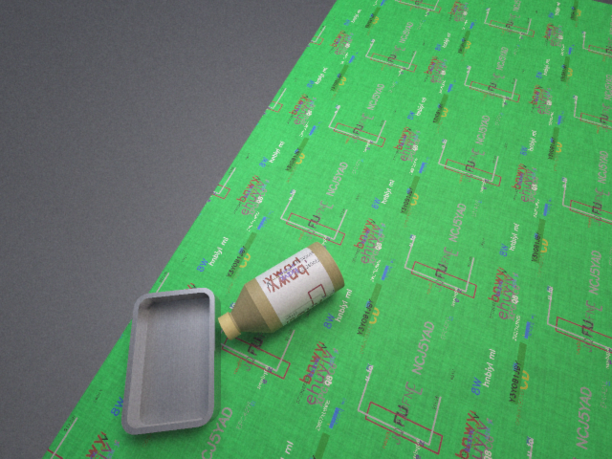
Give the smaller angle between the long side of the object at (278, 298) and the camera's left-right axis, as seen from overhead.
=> About 32°.
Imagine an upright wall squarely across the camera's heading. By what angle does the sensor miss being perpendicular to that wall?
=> About 25°.
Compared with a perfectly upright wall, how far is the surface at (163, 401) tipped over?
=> About 90°.
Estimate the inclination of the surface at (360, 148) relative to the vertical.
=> About 90°.
